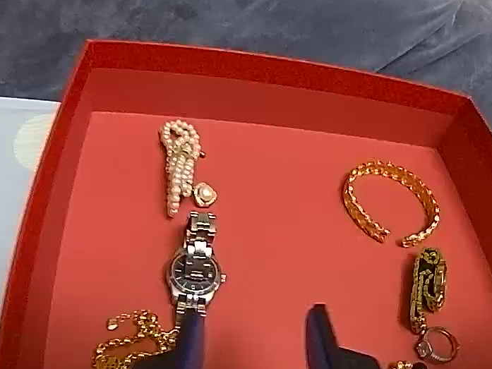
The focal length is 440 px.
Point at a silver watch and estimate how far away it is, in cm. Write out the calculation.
Pixel: (193, 273)
Opposite edges: (168, 267), (216, 259)
Size in the image = √((216 − 168)² + (267 − 259)²) = 49 px
True size ≈ 2.1 cm
Distance from the camera = focal length × true size ÷ size in the image = 440 × 2.1 ÷ 49 = 18.9 cm
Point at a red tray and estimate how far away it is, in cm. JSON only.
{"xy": [283, 129], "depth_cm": 26.4}
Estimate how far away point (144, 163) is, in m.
0.22
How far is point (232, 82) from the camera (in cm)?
23.6
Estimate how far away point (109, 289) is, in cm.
17.7
